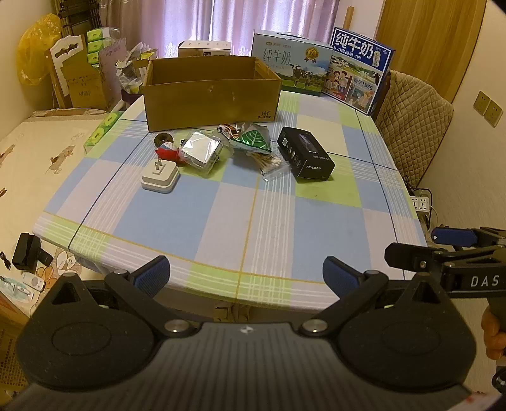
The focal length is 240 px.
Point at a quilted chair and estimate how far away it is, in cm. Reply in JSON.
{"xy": [414, 126], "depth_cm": 79.5}
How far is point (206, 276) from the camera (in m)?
0.32
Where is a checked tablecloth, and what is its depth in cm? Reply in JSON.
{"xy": [253, 218], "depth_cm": 39.2}
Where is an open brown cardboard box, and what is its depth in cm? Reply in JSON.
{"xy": [211, 101], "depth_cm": 51.0}
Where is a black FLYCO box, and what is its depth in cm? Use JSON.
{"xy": [305, 153], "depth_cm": 44.4}
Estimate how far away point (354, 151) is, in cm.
57.0
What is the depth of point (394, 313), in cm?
5.7
